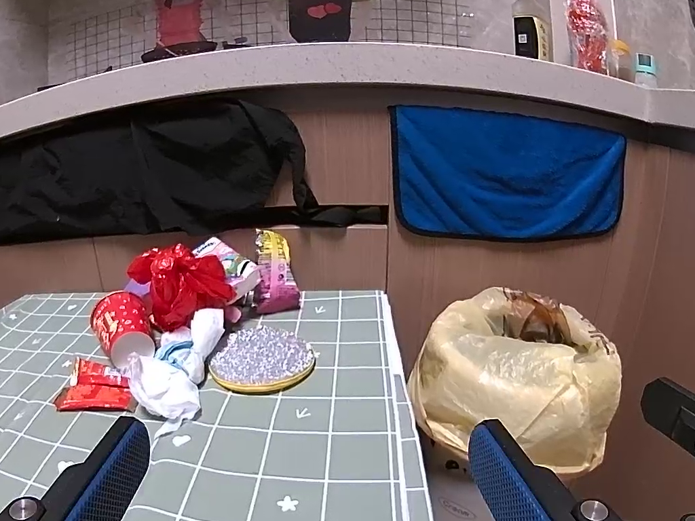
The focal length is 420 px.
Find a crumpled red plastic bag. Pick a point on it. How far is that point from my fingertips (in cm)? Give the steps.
Where the fingertips would meet: at (308, 411), depth: about 13.1 cm
Crumpled red plastic bag: at (180, 282), depth: about 39.6 cm
Ahead = object depth - fingertip depth = 39.6 - 13.1 = 26.5 cm
Right of the fingertips: about -12.6 cm
Down from the fingertips: about -5.4 cm
Straight-line distance = sqrt(ahead^2 + right^2 + down^2) = sqrt(26.5^2 + (-12.6)^2 + (-5.4)^2) = 29.8 cm
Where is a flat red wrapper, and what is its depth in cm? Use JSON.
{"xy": [91, 393], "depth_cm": 37.0}
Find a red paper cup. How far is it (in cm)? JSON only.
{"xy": [122, 323], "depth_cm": 41.2}
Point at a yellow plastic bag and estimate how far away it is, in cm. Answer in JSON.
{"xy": [514, 380], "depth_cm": 36.3}
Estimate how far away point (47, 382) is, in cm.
39.5
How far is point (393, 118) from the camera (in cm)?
47.8
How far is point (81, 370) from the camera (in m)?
0.40
